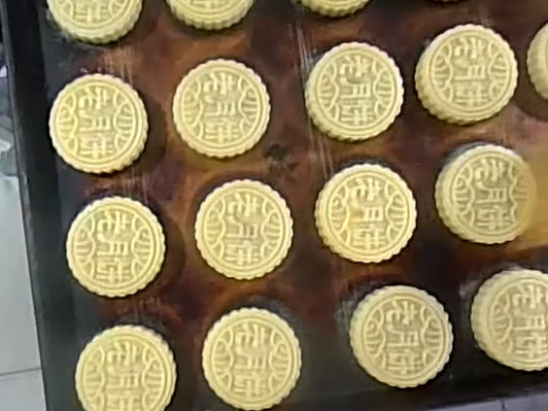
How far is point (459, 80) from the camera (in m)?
0.514
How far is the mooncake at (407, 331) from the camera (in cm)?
50.8
